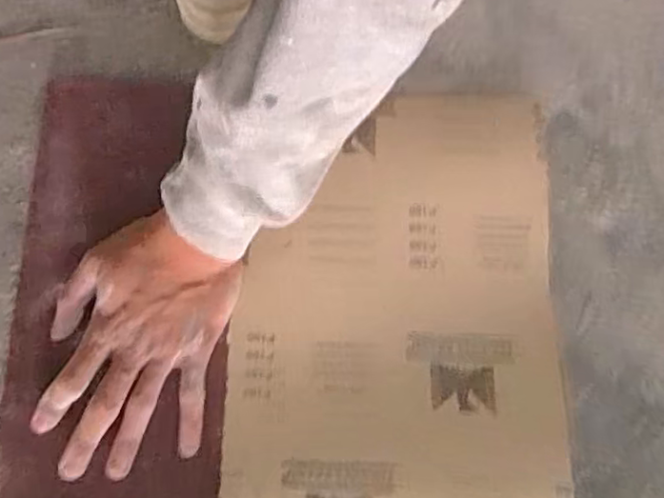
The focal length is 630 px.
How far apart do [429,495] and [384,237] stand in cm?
15.6

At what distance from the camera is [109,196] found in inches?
16.28

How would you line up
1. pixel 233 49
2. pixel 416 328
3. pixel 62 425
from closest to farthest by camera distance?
pixel 233 49
pixel 62 425
pixel 416 328

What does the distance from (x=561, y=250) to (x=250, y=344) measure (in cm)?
21.2

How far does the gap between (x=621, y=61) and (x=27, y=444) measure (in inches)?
18.63

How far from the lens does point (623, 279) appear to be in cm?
44.6

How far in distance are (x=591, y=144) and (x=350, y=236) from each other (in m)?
0.180

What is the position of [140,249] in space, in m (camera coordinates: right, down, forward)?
(-0.116, 0.000, 0.370)

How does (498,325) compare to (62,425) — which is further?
(498,325)

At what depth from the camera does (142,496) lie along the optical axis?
0.369m

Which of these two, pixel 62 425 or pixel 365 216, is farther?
pixel 365 216

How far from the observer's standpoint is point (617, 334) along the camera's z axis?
436 millimetres

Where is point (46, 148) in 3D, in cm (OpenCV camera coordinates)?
(-19.7, -7.0, 41.1)

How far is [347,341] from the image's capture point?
0.409 m

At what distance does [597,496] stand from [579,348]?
8.6 centimetres

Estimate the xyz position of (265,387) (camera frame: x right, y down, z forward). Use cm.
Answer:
(-4.3, 8.6, 39.6)

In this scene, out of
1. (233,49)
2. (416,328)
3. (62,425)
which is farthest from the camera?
(416,328)

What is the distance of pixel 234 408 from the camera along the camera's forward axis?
0.391m

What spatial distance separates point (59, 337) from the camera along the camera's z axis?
380mm

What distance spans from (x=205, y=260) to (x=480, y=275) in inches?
6.99

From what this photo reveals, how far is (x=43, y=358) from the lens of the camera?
1.246 feet

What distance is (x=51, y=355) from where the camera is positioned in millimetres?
382
